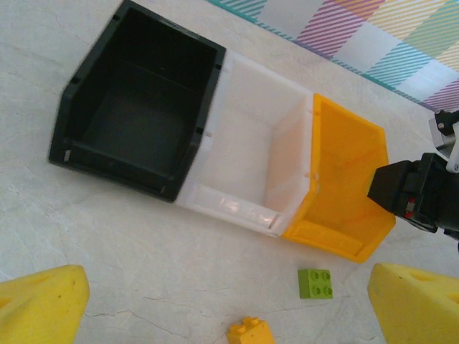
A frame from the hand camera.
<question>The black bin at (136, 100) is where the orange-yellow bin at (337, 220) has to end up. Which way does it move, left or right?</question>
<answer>left</answer>
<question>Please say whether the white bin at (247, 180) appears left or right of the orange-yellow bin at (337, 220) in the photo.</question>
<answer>left</answer>
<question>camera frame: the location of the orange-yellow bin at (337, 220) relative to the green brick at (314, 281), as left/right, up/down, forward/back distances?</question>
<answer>right 51 mm, up 59 mm and forward 63 mm</answer>
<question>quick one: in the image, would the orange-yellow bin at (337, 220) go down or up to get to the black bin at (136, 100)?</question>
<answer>up</answer>
